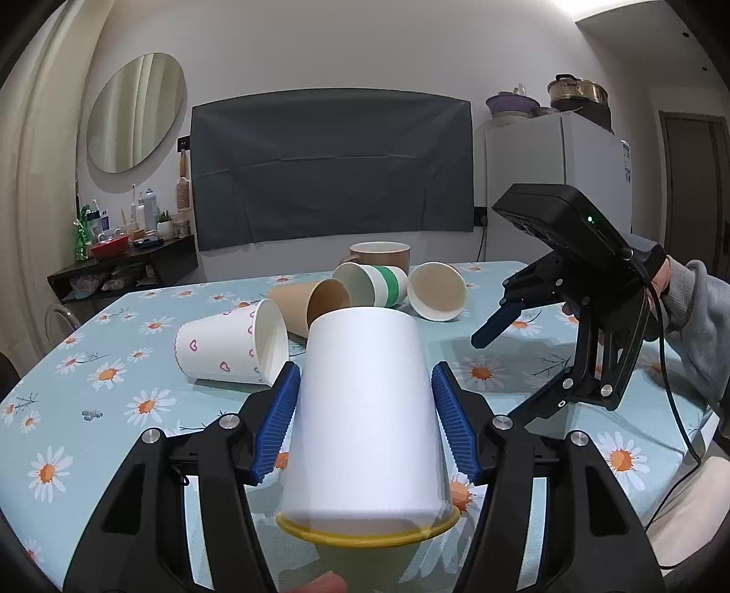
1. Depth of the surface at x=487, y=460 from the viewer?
2.4 inches.
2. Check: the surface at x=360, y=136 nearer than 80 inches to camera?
Yes.
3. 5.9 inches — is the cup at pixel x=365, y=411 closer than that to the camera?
Yes.
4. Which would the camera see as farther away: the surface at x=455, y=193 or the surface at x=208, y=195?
The surface at x=455, y=193.
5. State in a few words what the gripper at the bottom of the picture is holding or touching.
An upside-down white cup
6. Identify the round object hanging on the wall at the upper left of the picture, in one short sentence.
It is a mirror.
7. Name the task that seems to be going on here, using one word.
Stacking
